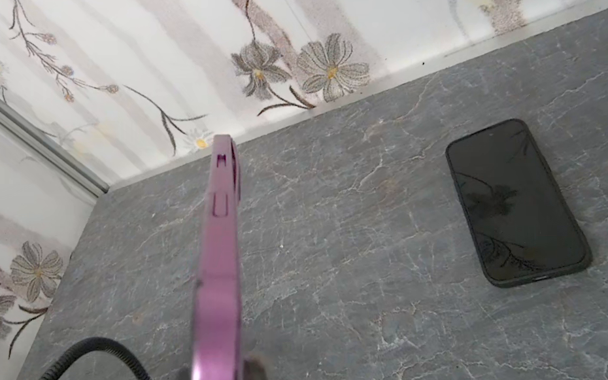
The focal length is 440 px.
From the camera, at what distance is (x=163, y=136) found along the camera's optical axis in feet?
2.65

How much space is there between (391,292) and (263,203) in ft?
0.73

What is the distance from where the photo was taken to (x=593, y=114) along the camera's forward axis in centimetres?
44.7

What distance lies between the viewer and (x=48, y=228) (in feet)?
2.77

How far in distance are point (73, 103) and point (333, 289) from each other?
0.59 meters

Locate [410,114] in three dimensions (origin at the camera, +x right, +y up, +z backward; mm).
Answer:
(122, 87, -561)

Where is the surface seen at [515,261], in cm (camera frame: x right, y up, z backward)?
(16.4, -5.1, -40.5)

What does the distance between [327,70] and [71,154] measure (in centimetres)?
58.4

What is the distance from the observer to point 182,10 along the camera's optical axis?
0.60m

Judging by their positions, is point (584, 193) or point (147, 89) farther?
point (147, 89)

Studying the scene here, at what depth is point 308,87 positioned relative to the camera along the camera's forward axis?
683mm

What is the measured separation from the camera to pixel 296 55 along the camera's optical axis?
2.106ft

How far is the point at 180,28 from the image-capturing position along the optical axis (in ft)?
2.04

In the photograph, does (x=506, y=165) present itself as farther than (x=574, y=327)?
Yes

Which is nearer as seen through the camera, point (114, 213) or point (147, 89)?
point (147, 89)

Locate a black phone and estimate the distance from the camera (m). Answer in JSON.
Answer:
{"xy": [516, 205], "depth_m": 0.428}

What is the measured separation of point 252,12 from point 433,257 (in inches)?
14.56

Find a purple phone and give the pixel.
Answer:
(219,273)

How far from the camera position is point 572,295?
0.38 m
